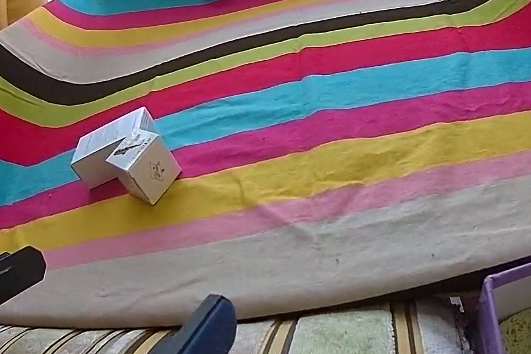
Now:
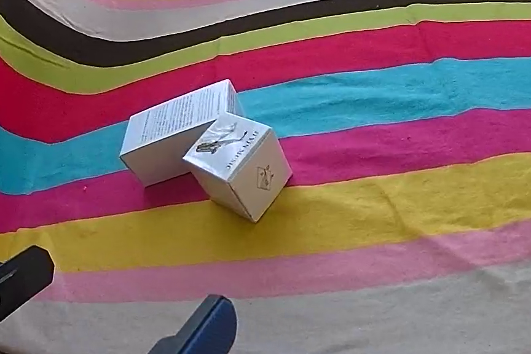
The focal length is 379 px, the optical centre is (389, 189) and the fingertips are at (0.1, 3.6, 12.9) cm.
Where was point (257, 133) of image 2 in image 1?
[150, 139]
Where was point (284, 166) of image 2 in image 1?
[172, 164]
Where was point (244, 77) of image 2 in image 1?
[165, 106]
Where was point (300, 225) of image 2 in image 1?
[180, 204]
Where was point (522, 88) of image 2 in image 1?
[369, 90]
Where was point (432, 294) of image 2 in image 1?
[255, 244]
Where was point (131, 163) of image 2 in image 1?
[80, 171]
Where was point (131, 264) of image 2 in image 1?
[73, 241]
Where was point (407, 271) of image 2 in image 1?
[240, 229]
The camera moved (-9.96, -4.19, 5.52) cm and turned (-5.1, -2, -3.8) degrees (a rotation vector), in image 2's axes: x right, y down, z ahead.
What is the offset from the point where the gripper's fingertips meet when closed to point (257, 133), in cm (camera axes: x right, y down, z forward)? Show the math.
Match in image 1: (150, 139)
Lens distortion: too large to triangulate
Depth ≈ 19.0 cm
Right of the camera ≈ -6.9 cm
Down from the camera ≈ -2.9 cm
From the fingertips = (right, down, depth) − fingertips = (-6.9, -2.9, 19.0) − (0.1, 3.6, 12.9) = (-7.0, -6.5, 6.1) cm
Between the fingers? no
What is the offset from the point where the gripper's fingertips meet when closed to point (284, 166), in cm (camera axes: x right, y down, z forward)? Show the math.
Match in image 1: (172, 164)
Lens distortion: too large to triangulate
Depth ≈ 21.5 cm
Right of the camera = (x − centre x) × depth ÷ focal length = (284 − 389) × 21.5 ÷ 379 = -6.0 cm
Down from the camera = (y − centre y) × depth ÷ focal length = (166 − 189) × 21.5 ÷ 379 = -1.3 cm
From the fingertips = (right, down, depth) − fingertips = (-6.0, -1.3, 21.5) − (0.1, 3.6, 12.9) = (-6.1, -4.9, 8.6) cm
Between the fingers? no
